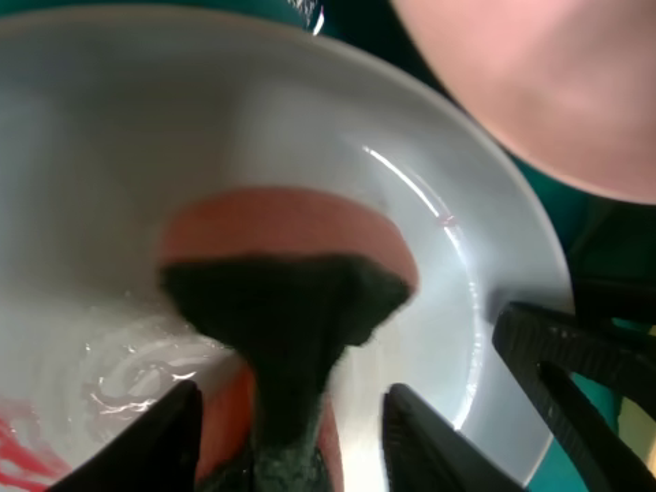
Seen from the camera, point [530, 22] lies at a depth of 94 millimeters.
Looking through the camera, point [395, 194] is about 102 millimeters away.
Taking depth into account, point [261, 111] and point [395, 194] are 35 millimeters apart.
